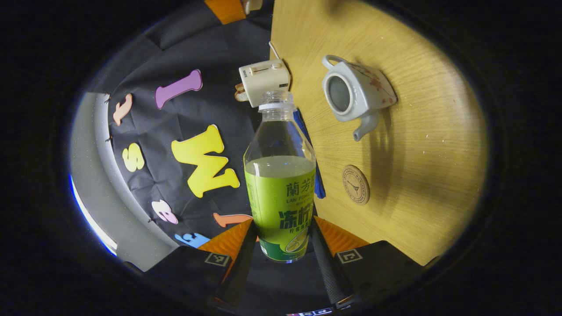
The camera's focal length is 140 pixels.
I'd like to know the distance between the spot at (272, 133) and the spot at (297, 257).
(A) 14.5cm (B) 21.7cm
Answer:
(A) 14.5cm
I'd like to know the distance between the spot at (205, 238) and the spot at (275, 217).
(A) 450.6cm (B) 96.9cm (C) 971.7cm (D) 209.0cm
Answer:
(B) 96.9cm
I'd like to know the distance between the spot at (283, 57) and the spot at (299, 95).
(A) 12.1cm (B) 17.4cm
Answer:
(B) 17.4cm
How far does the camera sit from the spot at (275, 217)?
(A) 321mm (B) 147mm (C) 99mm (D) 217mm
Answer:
(C) 99mm
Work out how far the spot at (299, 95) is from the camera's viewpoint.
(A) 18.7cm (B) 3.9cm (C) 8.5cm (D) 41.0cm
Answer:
(D) 41.0cm
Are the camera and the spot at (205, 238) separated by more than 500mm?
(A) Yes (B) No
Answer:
(A) Yes
